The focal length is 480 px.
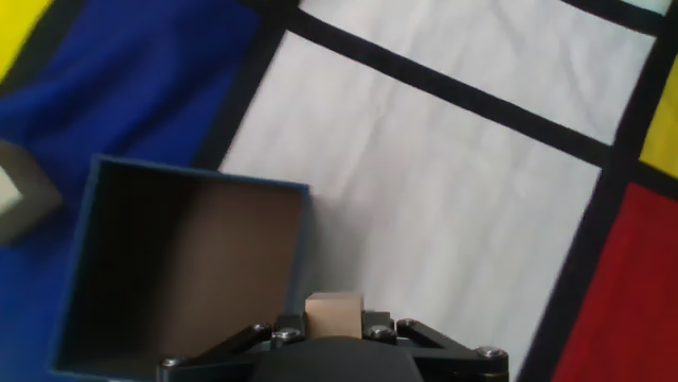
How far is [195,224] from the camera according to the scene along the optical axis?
1.236ft

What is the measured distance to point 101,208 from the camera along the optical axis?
355 millimetres

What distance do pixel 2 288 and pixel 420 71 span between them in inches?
14.53

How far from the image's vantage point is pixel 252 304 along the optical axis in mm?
374

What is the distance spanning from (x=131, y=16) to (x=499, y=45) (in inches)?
11.64

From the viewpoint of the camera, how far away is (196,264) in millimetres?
374

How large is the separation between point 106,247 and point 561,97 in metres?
0.383

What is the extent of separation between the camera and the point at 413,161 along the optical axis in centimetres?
39.1

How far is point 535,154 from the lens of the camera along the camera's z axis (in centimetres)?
39.7

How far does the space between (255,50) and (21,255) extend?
9.50 inches

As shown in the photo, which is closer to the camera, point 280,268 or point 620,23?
point 280,268

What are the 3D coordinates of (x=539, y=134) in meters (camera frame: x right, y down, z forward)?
(0.164, -0.043, 0.398)

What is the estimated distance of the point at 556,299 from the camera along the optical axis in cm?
38.5

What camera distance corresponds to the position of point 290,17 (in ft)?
1.297

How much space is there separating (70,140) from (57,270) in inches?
3.94

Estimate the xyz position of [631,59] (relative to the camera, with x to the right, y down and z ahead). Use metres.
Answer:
(0.245, -0.107, 0.407)

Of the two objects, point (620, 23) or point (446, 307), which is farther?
point (620, 23)

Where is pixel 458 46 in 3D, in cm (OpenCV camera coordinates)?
(9.7, -11.8, 40.2)

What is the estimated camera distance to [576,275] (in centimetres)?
38.8

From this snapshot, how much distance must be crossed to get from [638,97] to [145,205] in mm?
413
